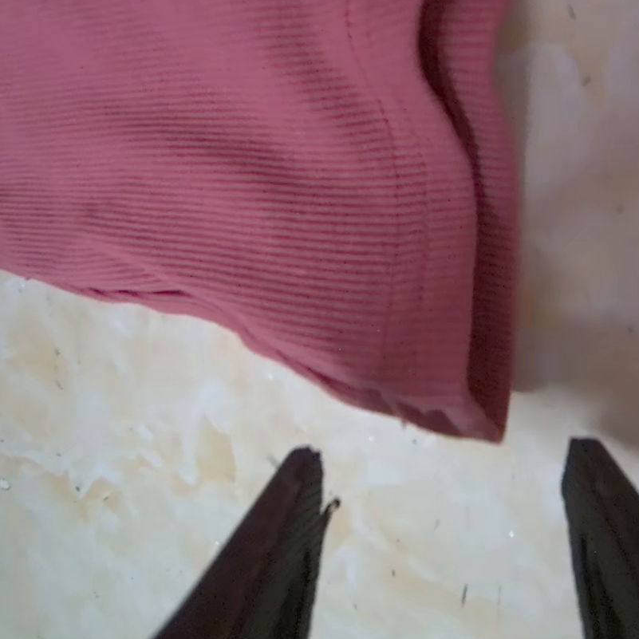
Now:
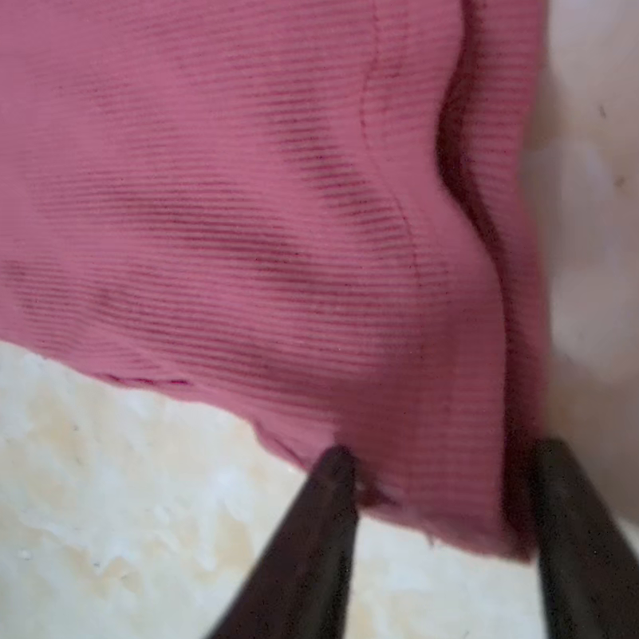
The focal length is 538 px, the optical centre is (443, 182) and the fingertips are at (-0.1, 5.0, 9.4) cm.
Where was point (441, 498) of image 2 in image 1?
[414, 386]
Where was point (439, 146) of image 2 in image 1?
[420, 44]
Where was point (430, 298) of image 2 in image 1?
[407, 197]
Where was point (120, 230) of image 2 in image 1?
[106, 144]
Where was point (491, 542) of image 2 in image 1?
[462, 427]
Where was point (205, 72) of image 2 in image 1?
out of view
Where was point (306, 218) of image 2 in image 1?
[291, 124]
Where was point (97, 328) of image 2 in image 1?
[84, 239]
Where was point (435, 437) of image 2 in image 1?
[408, 328]
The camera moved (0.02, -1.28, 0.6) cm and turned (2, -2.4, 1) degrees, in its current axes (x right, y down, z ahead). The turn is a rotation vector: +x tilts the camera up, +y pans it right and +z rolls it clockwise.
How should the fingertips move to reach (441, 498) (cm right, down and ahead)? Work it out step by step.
Same point in image 1: (414, 386)
Lens distortion: small
With the camera's turn undone = (414, 386) rotated by (-2, 2.4, -1) degrees = (440, 408)
Parallax in y = 408 - 498 = -90 px
Pixels from centre = 408 - 182 = 226 px
Depth = (focal length * move down - pixels from centre * move ahead) / parallax = (538 * (-1.28) - 226 * 0.6) / (-90) = (-688.64 - 135.6) / (-90) = -824.24 / (-90) = 9.2 cm
Right of the camera ~ 0.0 cm
Down from the camera ~ 5.1 cm
Offset = (right, down, depth) - fingertips = (0.0, 5.1, 9.2) - (-0.1, 5.0, 9.4) = (0.1, 0.1, -0.2) cm
Between the fingers? yes
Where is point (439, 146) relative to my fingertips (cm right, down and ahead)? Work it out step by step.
Same point in image 1: (420, 44)
Lens distortion: small, but non-square pixels can throw off triangulation
Depth by eye ~ 8.7 cm
Right of the camera = (x - centre x) * depth / focal length = (439 - 443) * 8.7 / 538 = -0.1 cm
Down from the camera = (y - centre y) * depth / focal length = (146 - 182) * 8.7 / 538 = -0.6 cm
Offset = (right, down, depth) - fingertips = (-0.1, -0.6, 8.7) - (-0.1, 5.0, 9.4) = (0.0, -5.6, -0.7) cm
Between the fingers? no
